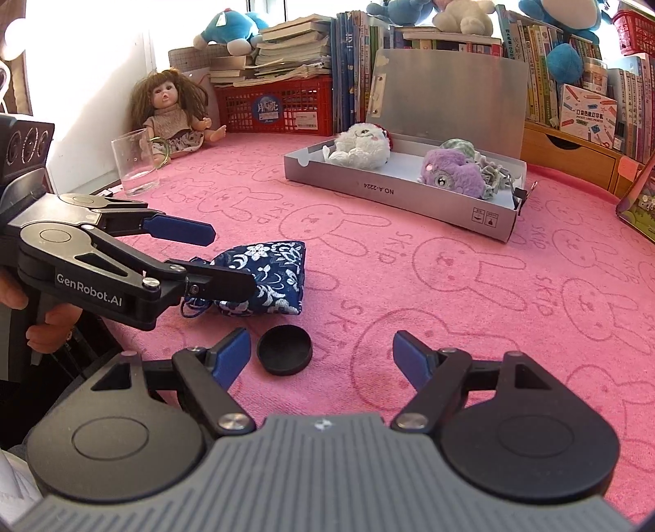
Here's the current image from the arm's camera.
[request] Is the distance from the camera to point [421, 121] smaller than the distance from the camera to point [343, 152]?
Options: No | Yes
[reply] No
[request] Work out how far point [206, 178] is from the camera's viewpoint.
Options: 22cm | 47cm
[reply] 47cm
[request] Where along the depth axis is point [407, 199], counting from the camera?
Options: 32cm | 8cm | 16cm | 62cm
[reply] 32cm
